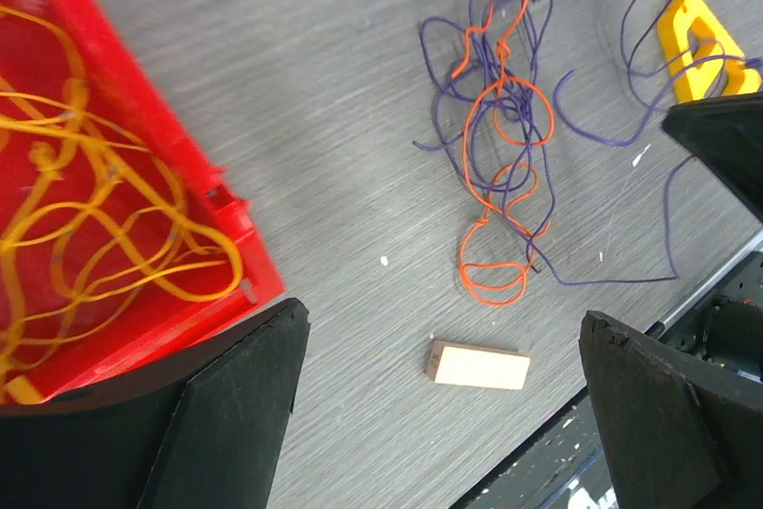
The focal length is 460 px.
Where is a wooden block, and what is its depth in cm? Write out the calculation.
Position in the image: (466, 364)
Edges: (475, 386), (480, 347)
Apparent size = sqrt((480 - 475)**2 + (386 - 347)**2) = 39 px
Actual size ~ 2.7 cm
Distance from the camera = focal length * actual size / apparent size = 460 * 2.7 / 39 = 31.8 cm
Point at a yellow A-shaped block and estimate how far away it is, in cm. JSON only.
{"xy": [692, 20], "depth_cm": 36.0}
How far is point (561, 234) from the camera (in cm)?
34.8
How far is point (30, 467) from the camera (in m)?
0.053
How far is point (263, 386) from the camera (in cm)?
11.3
